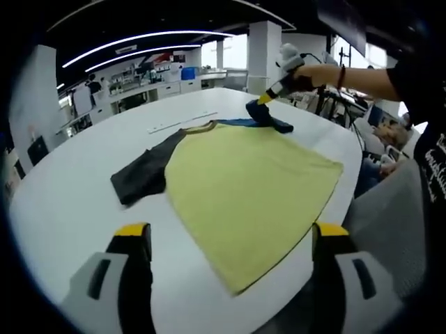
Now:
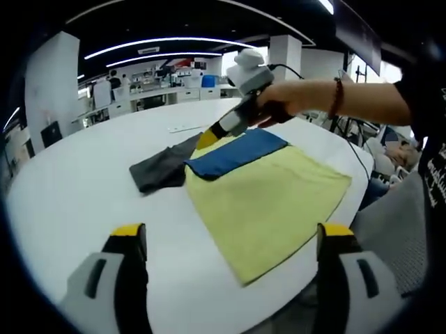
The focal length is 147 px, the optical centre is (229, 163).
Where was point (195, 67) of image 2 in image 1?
[174, 60]
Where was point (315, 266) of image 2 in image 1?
[310, 266]
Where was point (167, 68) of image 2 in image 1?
[146, 65]
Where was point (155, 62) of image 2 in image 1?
[134, 61]
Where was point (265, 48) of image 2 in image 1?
[245, 35]
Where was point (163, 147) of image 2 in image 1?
[142, 151]
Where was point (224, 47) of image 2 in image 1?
[202, 38]
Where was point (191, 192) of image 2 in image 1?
[174, 198]
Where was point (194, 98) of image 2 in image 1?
[175, 92]
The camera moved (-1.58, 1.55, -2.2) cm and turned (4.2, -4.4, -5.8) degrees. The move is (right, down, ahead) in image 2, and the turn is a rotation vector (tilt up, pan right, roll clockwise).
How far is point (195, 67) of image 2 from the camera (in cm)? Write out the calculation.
Match in image 1: (174, 60)
Lens distortion: too large to triangulate
Depth by eye ≈ 445.4 cm
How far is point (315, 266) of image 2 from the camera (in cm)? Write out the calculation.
Match in image 1: (310, 266)
Lens distortion: too large to triangulate
Depth by eye ≈ 14.7 cm
